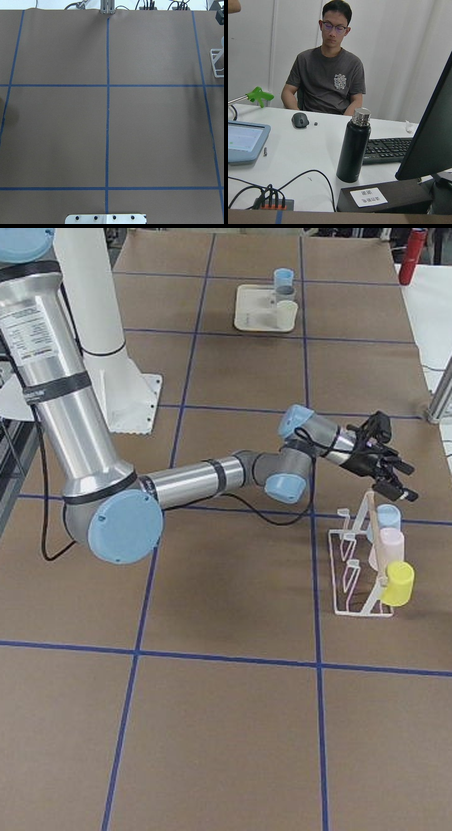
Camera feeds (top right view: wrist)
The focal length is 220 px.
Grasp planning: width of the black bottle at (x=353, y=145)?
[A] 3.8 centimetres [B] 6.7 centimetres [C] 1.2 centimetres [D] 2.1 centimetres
B
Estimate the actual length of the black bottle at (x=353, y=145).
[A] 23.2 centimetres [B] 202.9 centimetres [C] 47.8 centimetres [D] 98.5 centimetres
A
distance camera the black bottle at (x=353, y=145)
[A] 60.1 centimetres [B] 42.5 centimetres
A
